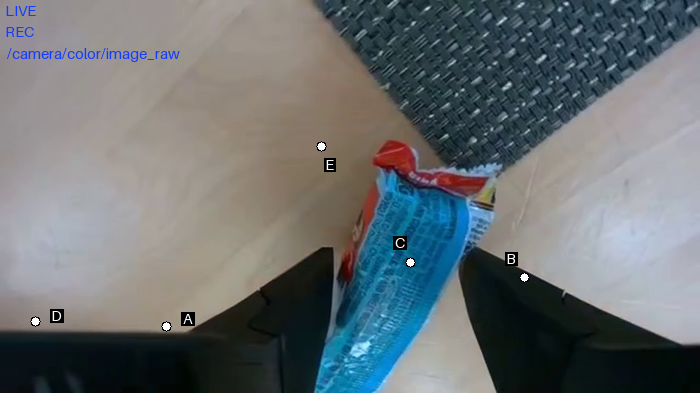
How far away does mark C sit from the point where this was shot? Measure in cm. In this image, the depth of mark C is roughly 9.2 cm.
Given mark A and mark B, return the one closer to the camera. The nearer to the camera, of mark A and mark B, is mark B.
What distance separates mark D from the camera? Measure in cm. The camera is separated from mark D by 12.0 cm.
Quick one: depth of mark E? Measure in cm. From the lens, mark E is about 10.4 cm away.
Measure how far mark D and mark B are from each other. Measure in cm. The real-world distance between mark D and mark B is approximately 15.4 cm.
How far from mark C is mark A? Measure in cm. A string stretched from mark A to mark C would measure 9.1 cm.
